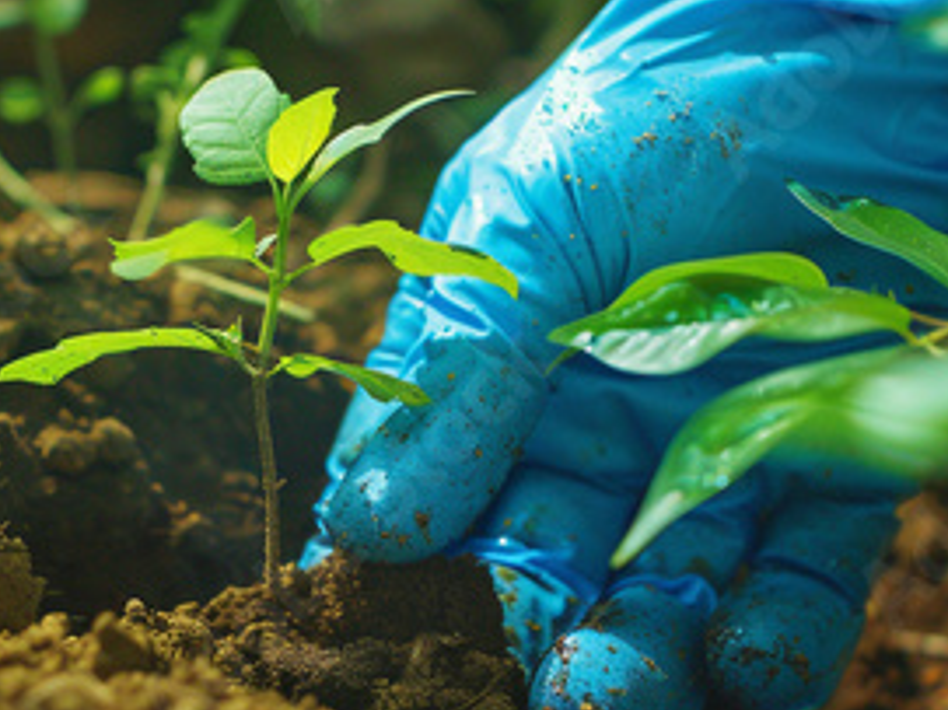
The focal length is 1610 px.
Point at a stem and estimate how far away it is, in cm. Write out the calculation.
Pixel: (264, 389)
Endpoints: (267, 582), (278, 187)
Span in pixels = √((278 - 267)² + (582 - 187)²) = 395 px
Actual span ≈ 8.1 cm
Distance from the camera = focal length × actual span / span in pixels = 1610 × 8.1 / 395 = 33.0 cm
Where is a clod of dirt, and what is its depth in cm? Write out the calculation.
Pixel: (379, 652)
Endpoints: (169, 620), (522, 683)
Span in pixels = √((522 - 169)² + (683 - 620)²) = 359 px
Actual span ≈ 7.4 cm
Distance from the camera = focal length × actual span / span in pixels = 1610 × 7.4 / 359 = 33.2 cm
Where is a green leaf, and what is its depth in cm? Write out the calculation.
Pixel: (725, 313)
Endpoints: (550, 334), (900, 306)
Span in pixels = √((900 - 550)² + (334 - 306)²) = 351 px
Actual span ≈ 5.7 cm
Distance from the camera = focal length × actual span / span in pixels = 1610 × 5.7 / 351 = 26.1 cm
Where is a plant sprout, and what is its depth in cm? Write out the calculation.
Pixel: (292, 173)
Endpoints: (264, 575), (334, 89)
Span in pixels = √((334 - 264)² + (575 - 89)²) = 491 px
Actual span ≈ 9.4 cm
Distance from the camera = focal length × actual span / span in pixels = 1610 × 9.4 / 491 = 30.8 cm
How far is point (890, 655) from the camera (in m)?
0.435
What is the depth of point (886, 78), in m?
0.384
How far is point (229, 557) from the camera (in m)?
0.400
